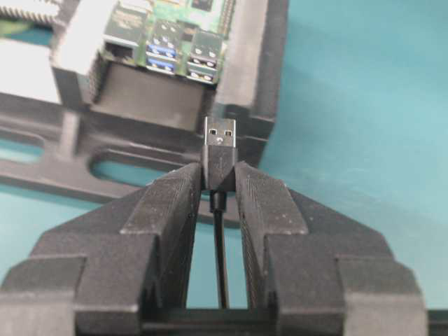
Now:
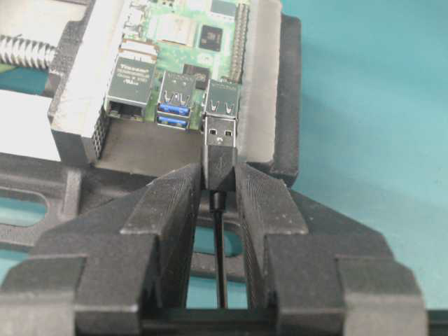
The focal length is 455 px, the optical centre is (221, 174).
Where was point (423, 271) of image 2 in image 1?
[408, 227]
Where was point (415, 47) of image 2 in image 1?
[408, 30]
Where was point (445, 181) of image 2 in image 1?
[433, 148]
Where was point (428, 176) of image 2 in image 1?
[416, 143]
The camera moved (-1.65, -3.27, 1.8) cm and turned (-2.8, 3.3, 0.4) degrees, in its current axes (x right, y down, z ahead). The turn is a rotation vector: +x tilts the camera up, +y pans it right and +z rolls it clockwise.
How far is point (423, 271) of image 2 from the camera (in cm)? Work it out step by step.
Same point in image 1: (408, 227)
Lens distortion: small
Without the rotation = (408, 227) rotated by (2.8, -3.3, -0.4) degrees = (378, 202)
Shift in y = 202 − 271 = -69 px
Pixels from centre = 202 − 174 = 28 px
Depth = (focal length × move down − pixels from centre × move ahead) ÷ shift = (455 × (-3.27) − 28 × 1.8) ÷ (-69) = (-1487.85 − 50.4) ÷ (-69) = -1538.25 ÷ (-69) = 22.3 cm
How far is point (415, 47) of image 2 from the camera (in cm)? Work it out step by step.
Same point in image 1: (408, 30)
Lens distortion: small
Without the rotation = (408, 30) rotated by (2.8, -3.3, -0.4) degrees = (380, 7)
Shift in y = 7 − 47 = -40 px
Pixels from centre = 7 − 174 = -167 px
Depth = (focal length × move down − pixels from centre × move ahead) ÷ shift = (455 × (-3.27) − (-167) × 1.8) ÷ (-40) = (-1487.85 − (-300.6)) ÷ (-40) = -1187.25 ÷ (-40) = 29.7 cm
